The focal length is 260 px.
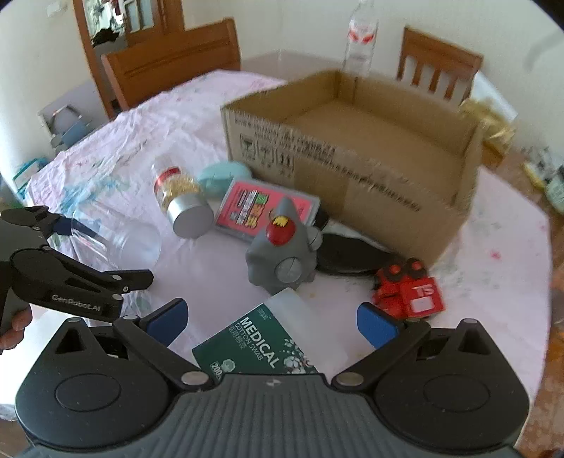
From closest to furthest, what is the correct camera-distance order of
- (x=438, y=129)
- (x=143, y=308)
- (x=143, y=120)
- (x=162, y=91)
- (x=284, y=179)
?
(x=143, y=308) → (x=284, y=179) → (x=438, y=129) → (x=143, y=120) → (x=162, y=91)

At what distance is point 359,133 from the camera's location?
1.068 ft

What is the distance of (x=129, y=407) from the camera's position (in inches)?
1.61

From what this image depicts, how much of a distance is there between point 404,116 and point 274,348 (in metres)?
0.377

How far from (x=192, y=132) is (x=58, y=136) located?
4.785 ft

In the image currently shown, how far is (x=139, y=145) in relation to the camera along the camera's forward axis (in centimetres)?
33.9

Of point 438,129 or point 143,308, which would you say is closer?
point 143,308

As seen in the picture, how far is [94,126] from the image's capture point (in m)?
1.340

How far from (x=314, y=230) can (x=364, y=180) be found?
6.3cm

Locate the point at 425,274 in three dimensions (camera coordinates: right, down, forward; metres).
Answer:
(0.122, 0.026, 0.183)

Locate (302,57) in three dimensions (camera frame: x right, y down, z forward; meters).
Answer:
(0.086, -0.531, 0.619)

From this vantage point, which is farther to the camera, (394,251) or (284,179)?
(284,179)

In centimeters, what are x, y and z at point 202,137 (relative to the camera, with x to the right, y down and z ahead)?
(-9.9, -14.6, 33.9)

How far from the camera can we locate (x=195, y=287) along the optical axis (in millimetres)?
210

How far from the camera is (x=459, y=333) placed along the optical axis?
0.068m

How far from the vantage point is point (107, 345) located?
7.5 centimetres

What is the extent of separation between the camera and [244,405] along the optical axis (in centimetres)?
4.8

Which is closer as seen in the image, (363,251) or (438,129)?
(363,251)

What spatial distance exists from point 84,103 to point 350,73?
5.593 feet

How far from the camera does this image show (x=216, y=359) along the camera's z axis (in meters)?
0.137

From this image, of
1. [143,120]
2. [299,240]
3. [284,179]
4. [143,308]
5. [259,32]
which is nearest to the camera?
[299,240]

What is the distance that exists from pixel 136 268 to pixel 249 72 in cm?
54.1

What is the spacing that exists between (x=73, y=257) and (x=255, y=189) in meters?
0.210
